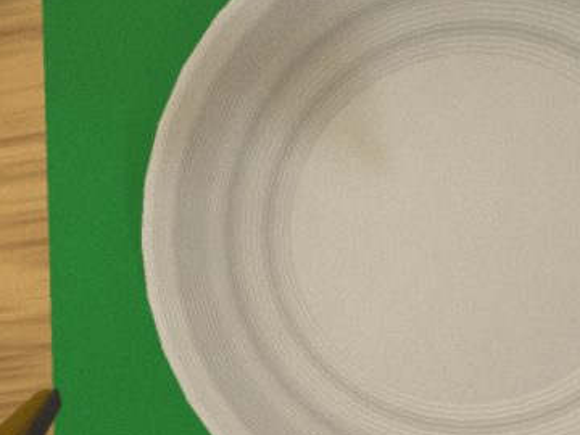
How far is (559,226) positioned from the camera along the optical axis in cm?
15.3

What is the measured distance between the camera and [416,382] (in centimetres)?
16.4

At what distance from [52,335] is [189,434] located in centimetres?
6.3

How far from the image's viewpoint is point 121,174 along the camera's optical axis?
165mm

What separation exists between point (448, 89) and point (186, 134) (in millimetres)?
85

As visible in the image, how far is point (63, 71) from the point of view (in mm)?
161

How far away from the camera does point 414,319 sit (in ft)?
0.528

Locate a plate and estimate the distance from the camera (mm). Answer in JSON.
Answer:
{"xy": [440, 202], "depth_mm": 155}

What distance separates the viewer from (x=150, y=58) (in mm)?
159

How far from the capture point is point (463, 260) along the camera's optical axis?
157 millimetres

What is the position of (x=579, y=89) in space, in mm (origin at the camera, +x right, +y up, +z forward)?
(91, 41, 147)

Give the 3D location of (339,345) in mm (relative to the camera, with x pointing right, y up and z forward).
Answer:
(17, -44, 164)

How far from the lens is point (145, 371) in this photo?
0.573 feet

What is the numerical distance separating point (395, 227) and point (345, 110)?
0.139ft
